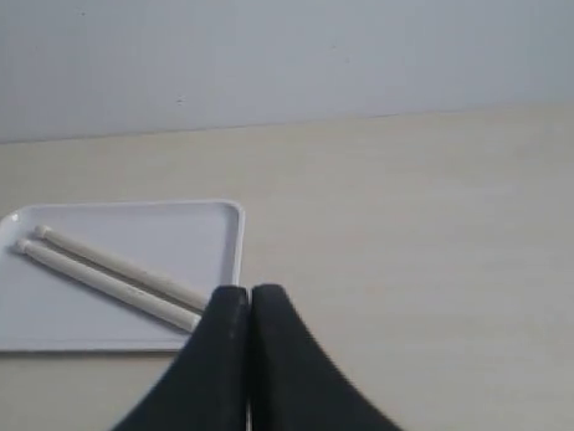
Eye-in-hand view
Depth estimate for point <160, 276>, please.
Answer: ~55.4 cm
Camera distance of the drumsticks located at <109, 272>?
Answer: ~57.1 cm
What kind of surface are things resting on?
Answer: They are on a flat, light beige surface that looks like a tabletop.
Can you tell if point <57, 174> is more than 40 cm away from the camera? Write 1 for yes and 0 for no.
Answer: 1
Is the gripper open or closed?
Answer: The gripper looks closed, with its two fingers almost touching.
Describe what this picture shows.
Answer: Two pale, rod-like sticks lie side by side in a shallow white tray on the left, with dark gripper fingers at the bottom of the view.
